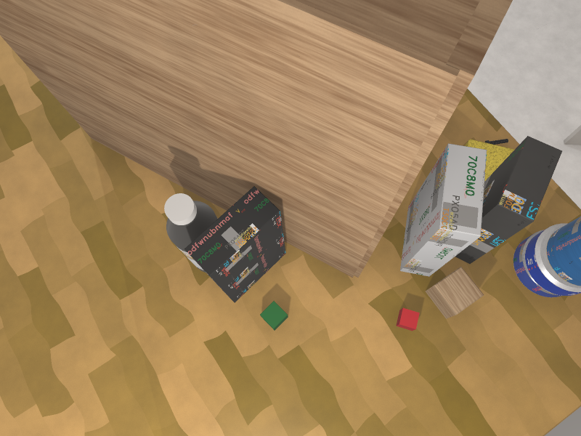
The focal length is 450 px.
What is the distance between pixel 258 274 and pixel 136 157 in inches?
9.70

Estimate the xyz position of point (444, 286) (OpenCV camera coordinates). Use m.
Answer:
(0.189, 0.084, 0.556)

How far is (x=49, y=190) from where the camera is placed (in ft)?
2.174

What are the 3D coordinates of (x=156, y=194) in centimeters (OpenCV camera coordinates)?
(-19.4, -3.4, 65.6)

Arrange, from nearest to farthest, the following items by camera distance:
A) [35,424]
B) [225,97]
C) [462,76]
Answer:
[462,76] → [225,97] → [35,424]

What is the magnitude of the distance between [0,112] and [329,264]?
0.562 m

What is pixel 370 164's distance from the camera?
0.310 metres

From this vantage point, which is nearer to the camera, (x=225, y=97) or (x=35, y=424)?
(x=225, y=97)

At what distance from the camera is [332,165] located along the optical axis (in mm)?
341

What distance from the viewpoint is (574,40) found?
63.65 inches

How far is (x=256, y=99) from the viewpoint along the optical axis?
314 millimetres

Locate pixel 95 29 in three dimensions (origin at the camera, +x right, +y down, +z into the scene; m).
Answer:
(-0.149, -0.144, 0.347)

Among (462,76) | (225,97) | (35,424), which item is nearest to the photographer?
(462,76)

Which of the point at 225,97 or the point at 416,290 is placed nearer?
the point at 225,97

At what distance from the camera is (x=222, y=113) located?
1.189ft

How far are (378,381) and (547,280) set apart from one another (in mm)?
237

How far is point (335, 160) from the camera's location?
0.332m

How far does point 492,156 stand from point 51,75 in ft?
1.849

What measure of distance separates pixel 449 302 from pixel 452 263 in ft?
0.261

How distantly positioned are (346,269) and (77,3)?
1.345 ft

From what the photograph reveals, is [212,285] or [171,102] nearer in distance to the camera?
[171,102]

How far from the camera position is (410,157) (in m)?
0.276

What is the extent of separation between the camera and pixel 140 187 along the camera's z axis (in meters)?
0.661
